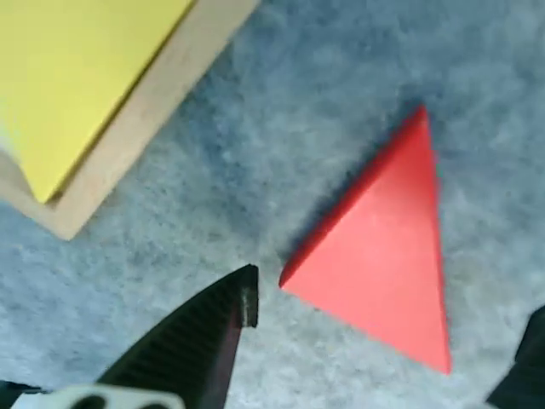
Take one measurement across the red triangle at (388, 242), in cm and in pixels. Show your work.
True size ≈ 4.1 cm
Edges: (299, 250), (439, 239)
Size in the image = √((439 − 299)² + (250 − 239)²) = 140 px
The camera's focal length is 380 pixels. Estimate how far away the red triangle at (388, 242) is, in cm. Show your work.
Depth = focal length × true size ÷ size in the image = 380 × 4.1 ÷ 140 = 11.1 cm
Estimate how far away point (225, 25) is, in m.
0.079
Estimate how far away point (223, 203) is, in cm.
11.8
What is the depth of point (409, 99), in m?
0.091
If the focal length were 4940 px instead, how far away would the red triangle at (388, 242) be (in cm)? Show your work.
Depth = focal length × true size ÷ size in the image = 4940 × 4.1 ÷ 140 = 144.7 cm
